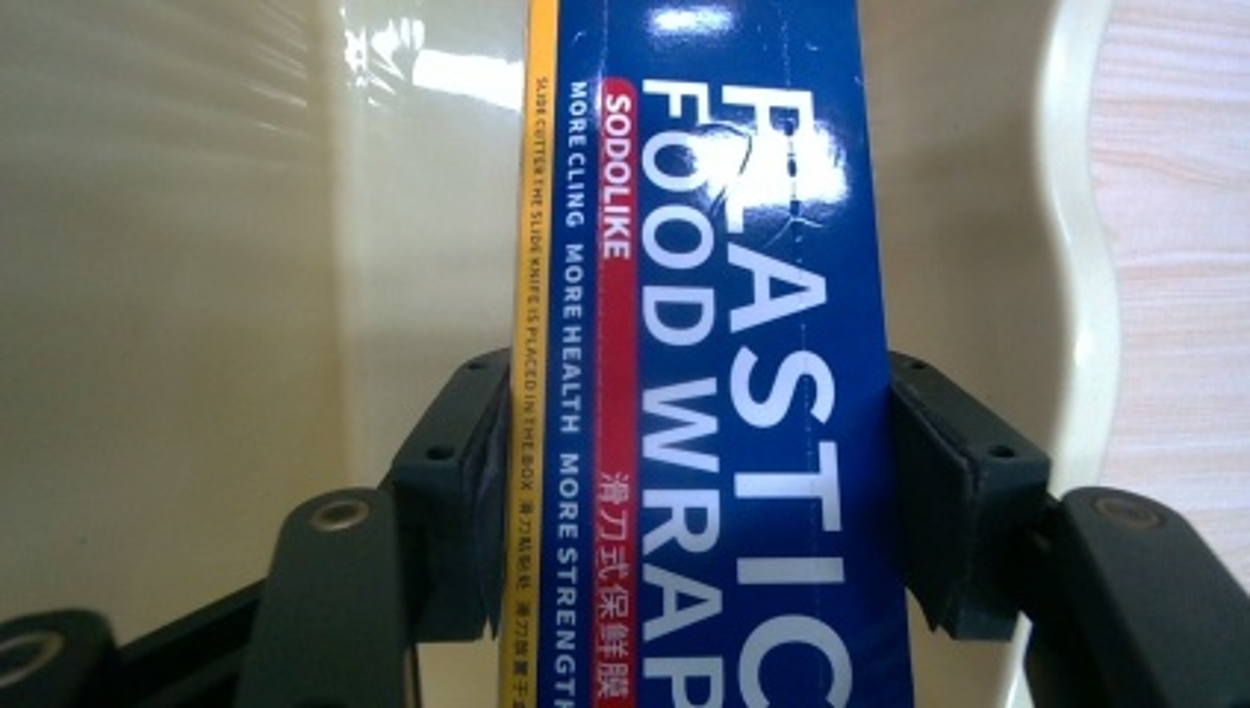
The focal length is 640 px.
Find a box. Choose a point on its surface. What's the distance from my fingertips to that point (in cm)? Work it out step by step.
Where the fingertips would meet: at (679, 396), depth ≈ 11.4 cm
Box: at (706, 585), depth ≈ 8.2 cm
Ahead = object depth − fingertip depth = 8.2 − 11.4 = -3.2 cm
Right of the fingertips ≈ 0.1 cm
Down from the fingertips ≈ 2.2 cm
Distance = √(ahead² + right² + down²) = √((-3.2)² + 0.1² + 2.2²) = 3.9 cm
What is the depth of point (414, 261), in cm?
22.5
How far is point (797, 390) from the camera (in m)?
0.09
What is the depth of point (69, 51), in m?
0.10
